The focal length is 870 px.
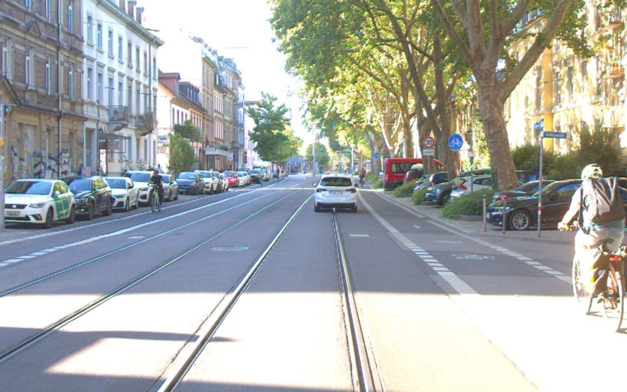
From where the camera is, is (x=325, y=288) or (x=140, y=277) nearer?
(x=325, y=288)

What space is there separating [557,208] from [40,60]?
100 ft

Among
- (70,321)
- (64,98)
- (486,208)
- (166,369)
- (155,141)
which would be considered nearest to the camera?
(166,369)

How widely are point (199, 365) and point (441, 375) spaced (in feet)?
6.42

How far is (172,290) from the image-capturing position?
11.6 meters

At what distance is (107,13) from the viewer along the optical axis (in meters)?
59.7

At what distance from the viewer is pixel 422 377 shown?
6638mm

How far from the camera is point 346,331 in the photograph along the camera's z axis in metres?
8.62

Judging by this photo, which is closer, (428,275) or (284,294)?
(284,294)

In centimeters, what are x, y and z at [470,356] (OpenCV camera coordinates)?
(135, 131, 745)

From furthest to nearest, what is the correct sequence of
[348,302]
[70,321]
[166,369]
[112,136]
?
[112,136]
[348,302]
[70,321]
[166,369]

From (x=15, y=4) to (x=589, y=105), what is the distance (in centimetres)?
3530

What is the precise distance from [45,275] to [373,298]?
5753 mm

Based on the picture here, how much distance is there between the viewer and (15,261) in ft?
54.0

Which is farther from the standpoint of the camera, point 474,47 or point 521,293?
point 474,47

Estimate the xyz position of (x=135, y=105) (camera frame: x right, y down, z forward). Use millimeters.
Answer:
(-13985, -6772, 68793)

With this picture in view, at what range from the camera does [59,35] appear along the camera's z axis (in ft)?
160

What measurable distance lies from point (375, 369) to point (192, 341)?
204cm

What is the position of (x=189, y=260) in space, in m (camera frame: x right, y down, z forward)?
(-2.24, 1.10, 15.90)

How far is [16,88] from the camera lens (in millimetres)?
41879

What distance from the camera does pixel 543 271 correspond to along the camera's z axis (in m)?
14.1

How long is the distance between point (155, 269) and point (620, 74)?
41.4 meters

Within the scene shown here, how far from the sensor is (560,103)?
62.7 meters
